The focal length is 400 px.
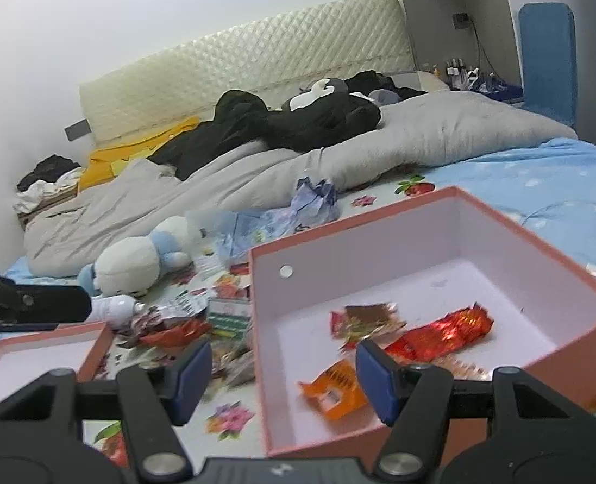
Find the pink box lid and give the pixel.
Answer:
(98, 345)

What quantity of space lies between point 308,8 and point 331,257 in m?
1.807

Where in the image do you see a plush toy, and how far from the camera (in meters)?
(135,268), 0.693 meters

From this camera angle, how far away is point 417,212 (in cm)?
55.5

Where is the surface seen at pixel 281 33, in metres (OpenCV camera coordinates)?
(-0.081, -1.088, 1.915)

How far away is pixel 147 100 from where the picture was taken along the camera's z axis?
6.521ft

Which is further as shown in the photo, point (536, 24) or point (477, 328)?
point (536, 24)

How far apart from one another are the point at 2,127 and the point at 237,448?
2.321m

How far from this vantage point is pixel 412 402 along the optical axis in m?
0.078

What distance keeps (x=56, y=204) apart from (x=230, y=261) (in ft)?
5.242

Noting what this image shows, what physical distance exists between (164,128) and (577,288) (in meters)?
2.093

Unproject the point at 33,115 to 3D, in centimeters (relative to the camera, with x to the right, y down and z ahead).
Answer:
(-161.9, -79.7, 202.0)

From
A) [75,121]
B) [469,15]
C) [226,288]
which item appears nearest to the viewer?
[226,288]

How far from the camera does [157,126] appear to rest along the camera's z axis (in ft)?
6.700

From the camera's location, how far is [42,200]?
1825 mm

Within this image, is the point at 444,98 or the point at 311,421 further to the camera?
the point at 444,98

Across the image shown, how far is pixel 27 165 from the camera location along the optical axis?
2015 mm

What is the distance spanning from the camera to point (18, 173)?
1.907 metres

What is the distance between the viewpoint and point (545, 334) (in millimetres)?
389
